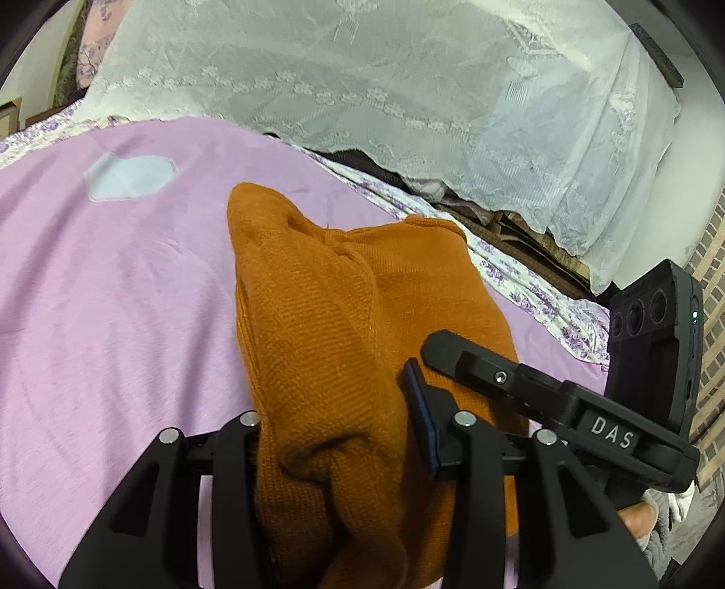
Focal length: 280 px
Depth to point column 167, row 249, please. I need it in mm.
202 mm.
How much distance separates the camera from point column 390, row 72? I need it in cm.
51.0 cm.
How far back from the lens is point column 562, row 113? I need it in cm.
46.8 cm.
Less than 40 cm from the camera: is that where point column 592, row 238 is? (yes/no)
No.
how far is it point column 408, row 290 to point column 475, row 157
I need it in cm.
63.1 cm.
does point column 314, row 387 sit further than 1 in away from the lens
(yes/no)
Yes.
